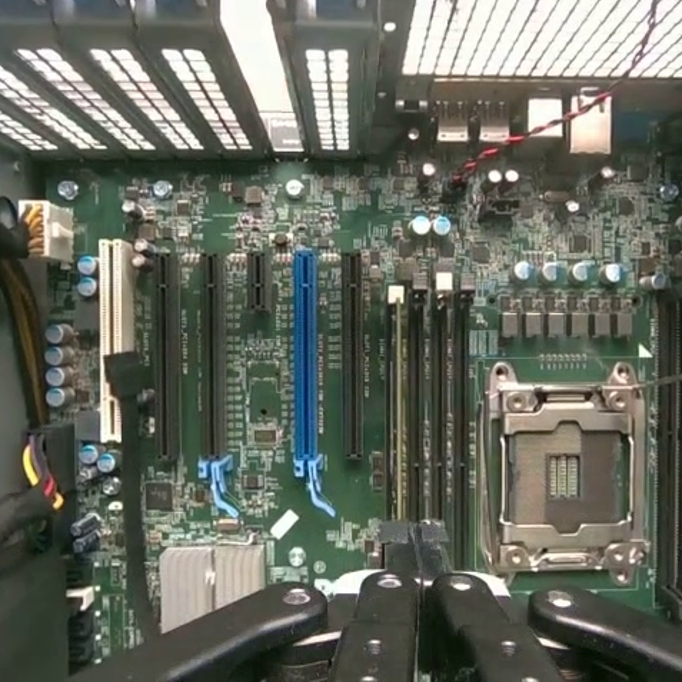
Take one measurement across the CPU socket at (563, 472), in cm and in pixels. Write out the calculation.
Real size ≈ 8.5 cm
Opposite edges: (562, 384), (565, 570)
Apparent size = √((565 − 562)² + (570 − 384)²) = 186 px
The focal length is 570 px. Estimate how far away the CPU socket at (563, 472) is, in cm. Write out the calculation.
Distance = focal length × real size ÷ apparent size = 570 × 8.5 ÷ 186 = 26.0 cm
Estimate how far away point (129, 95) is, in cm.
18.6
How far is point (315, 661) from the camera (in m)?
0.10
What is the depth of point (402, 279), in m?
0.25
